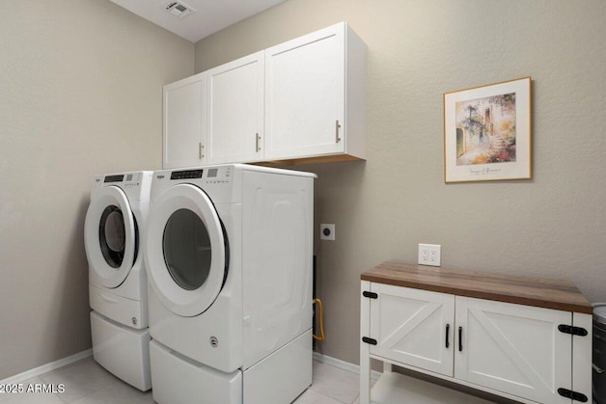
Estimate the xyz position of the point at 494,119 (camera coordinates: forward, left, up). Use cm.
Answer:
(165, -102, 44)

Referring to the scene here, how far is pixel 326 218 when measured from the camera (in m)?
2.25

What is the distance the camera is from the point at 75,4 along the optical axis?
7.44ft

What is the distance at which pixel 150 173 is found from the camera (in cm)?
193

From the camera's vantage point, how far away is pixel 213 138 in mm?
2423

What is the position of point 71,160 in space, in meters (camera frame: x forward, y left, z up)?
(2.26, 1.68, 0.30)

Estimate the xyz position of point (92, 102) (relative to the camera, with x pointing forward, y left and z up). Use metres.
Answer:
(2.37, 1.61, 0.76)

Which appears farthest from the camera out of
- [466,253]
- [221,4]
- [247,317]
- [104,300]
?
[221,4]

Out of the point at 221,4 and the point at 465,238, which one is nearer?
the point at 465,238

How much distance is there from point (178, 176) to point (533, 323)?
1.71m

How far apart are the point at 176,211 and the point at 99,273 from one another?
0.89 metres

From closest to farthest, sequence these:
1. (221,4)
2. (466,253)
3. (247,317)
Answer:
(247,317), (466,253), (221,4)

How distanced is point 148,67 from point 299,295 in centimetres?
235

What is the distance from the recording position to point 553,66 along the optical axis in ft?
4.99

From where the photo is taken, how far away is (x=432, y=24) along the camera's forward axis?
184cm

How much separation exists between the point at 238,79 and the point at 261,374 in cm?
193

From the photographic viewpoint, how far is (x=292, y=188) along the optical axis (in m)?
1.77

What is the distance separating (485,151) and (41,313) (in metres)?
3.00

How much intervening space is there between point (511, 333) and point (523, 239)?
56 cm

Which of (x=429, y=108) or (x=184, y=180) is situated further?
(x=429, y=108)

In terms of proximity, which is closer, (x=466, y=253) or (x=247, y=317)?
(x=247, y=317)

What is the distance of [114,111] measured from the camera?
2496mm

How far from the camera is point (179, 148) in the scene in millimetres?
2677
